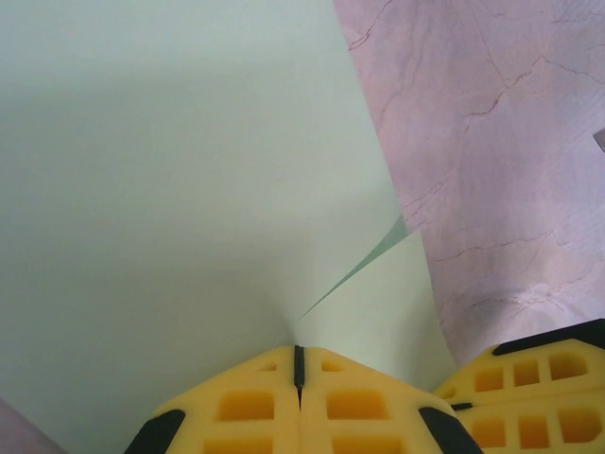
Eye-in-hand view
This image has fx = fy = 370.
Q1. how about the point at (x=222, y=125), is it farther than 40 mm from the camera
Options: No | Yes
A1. Yes

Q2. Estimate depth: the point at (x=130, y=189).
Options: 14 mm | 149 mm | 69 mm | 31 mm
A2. 69 mm

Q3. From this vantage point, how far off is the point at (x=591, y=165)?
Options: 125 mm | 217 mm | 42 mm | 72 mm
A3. 217 mm

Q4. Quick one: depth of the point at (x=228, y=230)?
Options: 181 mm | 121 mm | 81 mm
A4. 81 mm

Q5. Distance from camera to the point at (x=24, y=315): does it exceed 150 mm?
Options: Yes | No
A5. No

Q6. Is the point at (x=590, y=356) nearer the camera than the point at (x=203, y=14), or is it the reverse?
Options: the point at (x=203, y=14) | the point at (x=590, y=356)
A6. the point at (x=203, y=14)

